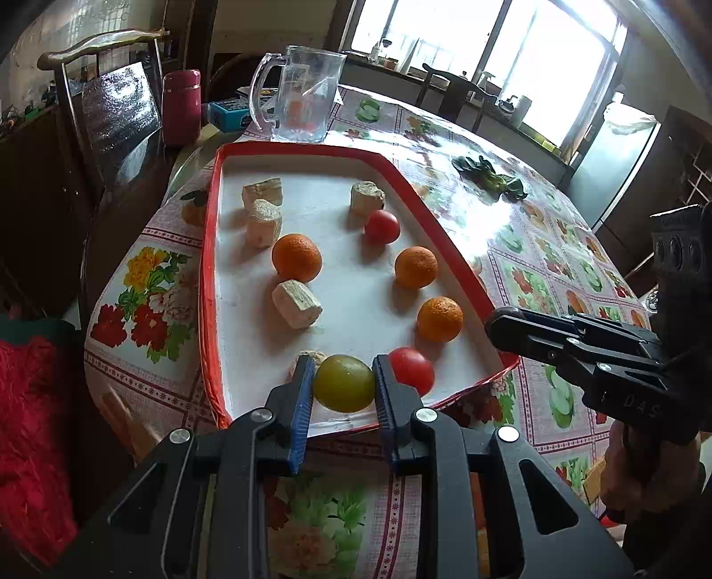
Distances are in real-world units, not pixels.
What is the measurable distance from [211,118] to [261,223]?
33.4cm

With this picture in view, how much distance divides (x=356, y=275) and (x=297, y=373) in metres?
0.13

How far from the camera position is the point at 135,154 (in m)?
0.33

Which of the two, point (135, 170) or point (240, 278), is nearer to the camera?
point (240, 278)

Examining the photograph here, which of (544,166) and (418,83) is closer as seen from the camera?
(418,83)

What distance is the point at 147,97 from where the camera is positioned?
43.0cm

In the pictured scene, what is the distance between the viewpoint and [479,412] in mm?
172

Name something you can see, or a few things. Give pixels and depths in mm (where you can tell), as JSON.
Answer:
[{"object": "dark red flask", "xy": [180, 109], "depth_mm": 310}, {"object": "red-rimmed white tray", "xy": [209, 276]}, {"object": "chair", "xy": [111, 103]}, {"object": "clear glass mug", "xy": [299, 100]}, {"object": "yellow-green fruit", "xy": [344, 383], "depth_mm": 107}]

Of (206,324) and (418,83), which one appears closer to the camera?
(206,324)

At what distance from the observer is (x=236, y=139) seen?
346mm

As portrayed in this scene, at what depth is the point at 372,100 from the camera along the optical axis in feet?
1.54

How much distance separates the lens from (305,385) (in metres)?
0.10

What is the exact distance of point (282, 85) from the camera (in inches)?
10.79

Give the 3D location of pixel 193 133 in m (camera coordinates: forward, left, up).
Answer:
(0.359, 0.252, 0.270)

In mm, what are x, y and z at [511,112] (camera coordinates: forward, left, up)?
(1222, -1081, 1154)

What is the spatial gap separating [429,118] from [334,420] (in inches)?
24.26

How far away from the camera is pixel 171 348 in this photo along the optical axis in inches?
5.88

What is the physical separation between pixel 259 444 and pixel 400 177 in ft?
1.01
